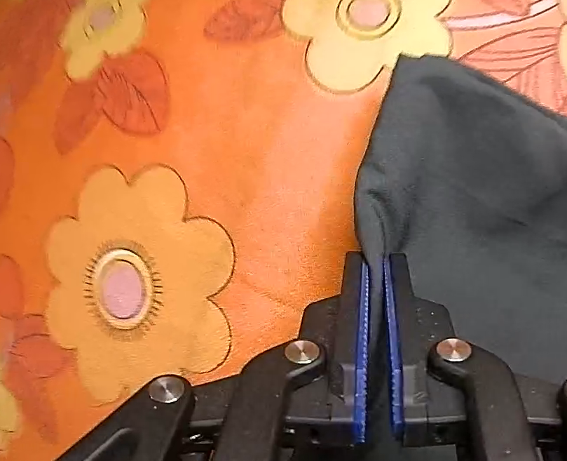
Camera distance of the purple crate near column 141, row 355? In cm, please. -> Not in this picture.
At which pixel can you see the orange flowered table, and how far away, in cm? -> column 226, row 149, 16.8 centimeters
